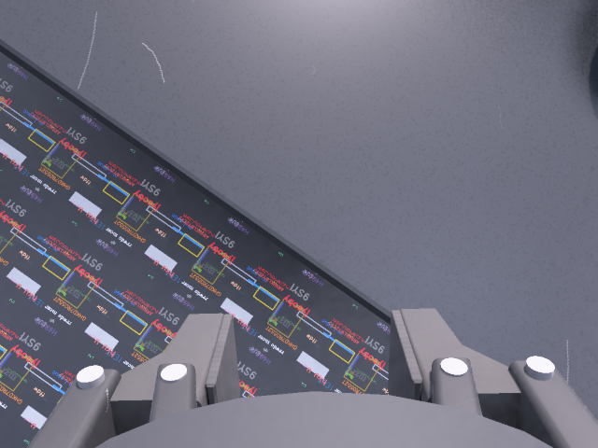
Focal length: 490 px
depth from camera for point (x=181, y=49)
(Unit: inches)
approx. 9.7 in
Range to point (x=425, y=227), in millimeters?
approx. 243 mm
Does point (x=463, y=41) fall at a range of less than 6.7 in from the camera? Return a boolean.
false
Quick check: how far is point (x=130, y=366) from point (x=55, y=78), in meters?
approx. 0.818 m
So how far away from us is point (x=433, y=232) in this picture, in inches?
approx. 9.6 in
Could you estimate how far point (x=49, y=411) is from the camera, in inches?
approx. 36.4 in
